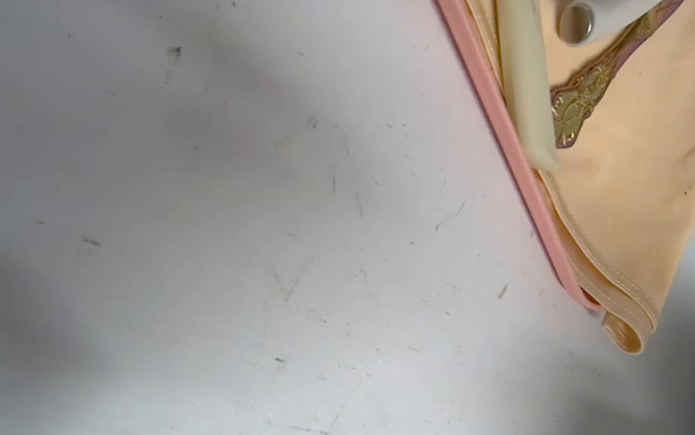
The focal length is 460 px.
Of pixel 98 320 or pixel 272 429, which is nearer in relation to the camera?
pixel 98 320

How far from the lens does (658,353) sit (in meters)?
0.298

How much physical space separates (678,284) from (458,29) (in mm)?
256

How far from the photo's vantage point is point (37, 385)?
11.9 centimetres

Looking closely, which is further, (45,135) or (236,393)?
(236,393)

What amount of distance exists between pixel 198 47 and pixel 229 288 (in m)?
0.065

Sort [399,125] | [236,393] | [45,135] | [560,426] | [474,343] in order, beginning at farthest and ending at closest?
1. [560,426]
2. [474,343]
3. [399,125]
4. [236,393]
5. [45,135]

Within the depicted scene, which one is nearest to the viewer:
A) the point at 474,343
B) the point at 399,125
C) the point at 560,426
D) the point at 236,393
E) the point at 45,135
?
the point at 45,135

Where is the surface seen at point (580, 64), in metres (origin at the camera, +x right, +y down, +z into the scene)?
(0.115, -0.070, 0.224)

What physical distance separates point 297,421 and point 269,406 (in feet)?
0.040

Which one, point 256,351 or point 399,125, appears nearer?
point 256,351

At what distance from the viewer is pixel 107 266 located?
12.6cm

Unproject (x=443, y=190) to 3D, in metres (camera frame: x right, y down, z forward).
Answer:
(0.040, -0.010, 0.188)

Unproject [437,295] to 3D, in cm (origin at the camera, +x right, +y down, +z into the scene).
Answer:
(3.8, 3.1, 18.8)

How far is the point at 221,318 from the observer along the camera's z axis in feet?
0.465

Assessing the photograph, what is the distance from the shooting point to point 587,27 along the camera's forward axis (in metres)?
0.201

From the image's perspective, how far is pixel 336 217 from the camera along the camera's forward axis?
0.531 ft

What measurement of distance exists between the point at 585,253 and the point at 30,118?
225 mm

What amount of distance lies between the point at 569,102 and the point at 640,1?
0.065 meters

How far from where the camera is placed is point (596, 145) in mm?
237

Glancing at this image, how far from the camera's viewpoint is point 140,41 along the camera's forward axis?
0.130 m

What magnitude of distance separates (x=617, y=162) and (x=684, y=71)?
9.0 centimetres

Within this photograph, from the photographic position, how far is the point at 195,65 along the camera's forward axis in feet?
0.451
